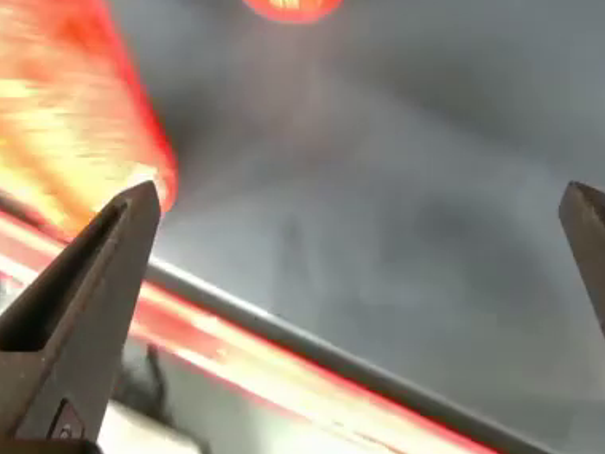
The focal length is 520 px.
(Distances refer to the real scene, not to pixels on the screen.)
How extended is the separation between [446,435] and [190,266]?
0.14 meters

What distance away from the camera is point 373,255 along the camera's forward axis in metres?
0.25

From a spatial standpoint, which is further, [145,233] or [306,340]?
[306,340]

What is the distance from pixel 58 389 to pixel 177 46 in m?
0.24

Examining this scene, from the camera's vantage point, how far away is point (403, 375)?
238 millimetres

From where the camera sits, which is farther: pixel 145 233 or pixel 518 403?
pixel 518 403

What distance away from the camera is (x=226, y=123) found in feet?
0.88

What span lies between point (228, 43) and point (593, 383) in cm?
25.2

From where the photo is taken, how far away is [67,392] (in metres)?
0.08

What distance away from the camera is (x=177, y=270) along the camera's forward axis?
24.4cm

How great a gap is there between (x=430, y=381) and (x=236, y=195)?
126 mm

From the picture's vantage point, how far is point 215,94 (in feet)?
0.90

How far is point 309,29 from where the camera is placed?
0.29m

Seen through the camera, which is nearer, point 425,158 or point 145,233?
point 145,233

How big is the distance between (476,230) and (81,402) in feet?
0.71

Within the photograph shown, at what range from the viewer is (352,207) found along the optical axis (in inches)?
10.25

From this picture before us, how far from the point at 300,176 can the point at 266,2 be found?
0.10 m

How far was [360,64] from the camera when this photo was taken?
11.26 inches

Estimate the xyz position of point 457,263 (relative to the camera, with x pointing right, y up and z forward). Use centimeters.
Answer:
(7.6, -1.8, 25.6)

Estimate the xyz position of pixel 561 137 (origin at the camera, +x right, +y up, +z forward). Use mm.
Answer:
(142, 49, 283)

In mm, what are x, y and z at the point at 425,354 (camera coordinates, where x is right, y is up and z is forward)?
(57, -59, 242)
